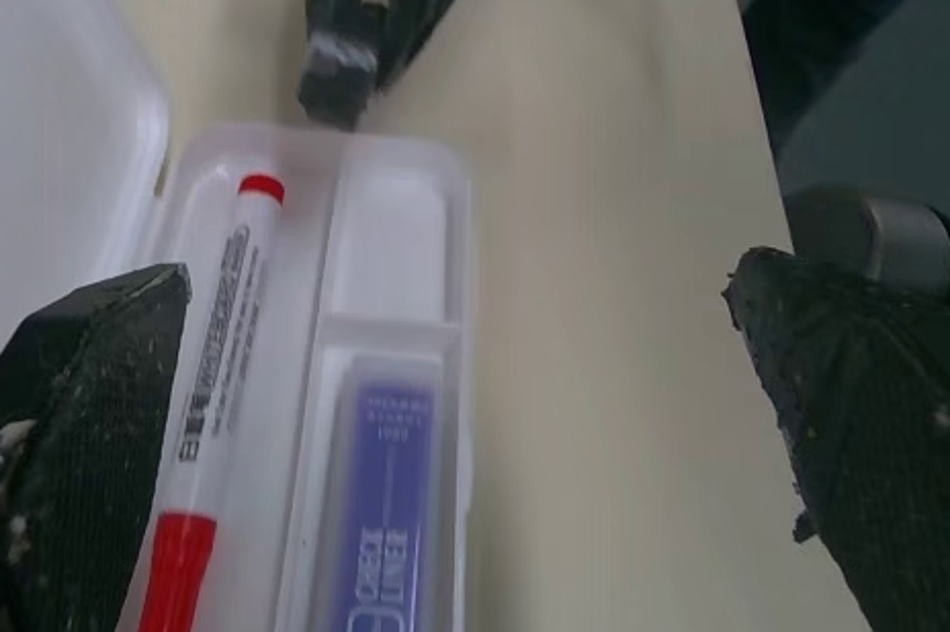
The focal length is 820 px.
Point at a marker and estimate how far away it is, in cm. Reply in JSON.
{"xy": [191, 487], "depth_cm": 18.8}
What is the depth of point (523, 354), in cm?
22.1
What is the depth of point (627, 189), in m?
0.253
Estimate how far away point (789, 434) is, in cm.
8.9
